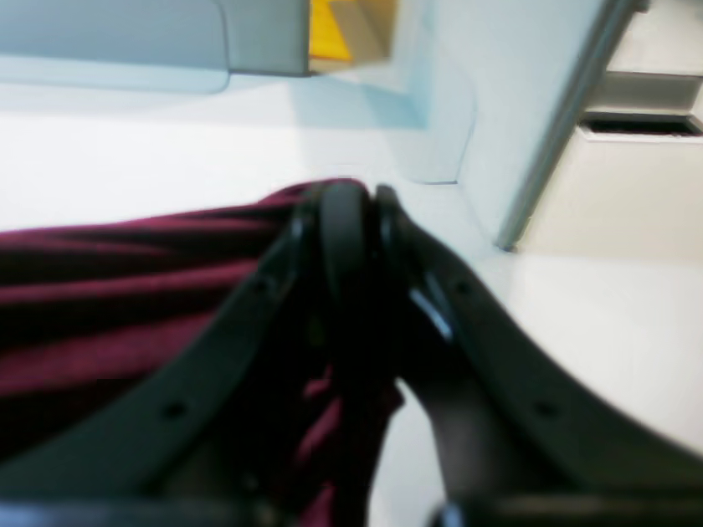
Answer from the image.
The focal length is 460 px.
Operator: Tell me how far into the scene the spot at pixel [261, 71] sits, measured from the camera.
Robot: around 63.2 cm
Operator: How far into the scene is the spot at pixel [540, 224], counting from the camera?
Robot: around 48.2 cm
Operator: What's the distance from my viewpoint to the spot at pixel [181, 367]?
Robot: around 6.8 cm
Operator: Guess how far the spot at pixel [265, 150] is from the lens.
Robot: around 52.0 cm
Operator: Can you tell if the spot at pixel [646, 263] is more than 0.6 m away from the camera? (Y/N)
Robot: N
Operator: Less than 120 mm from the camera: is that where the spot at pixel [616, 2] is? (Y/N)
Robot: N
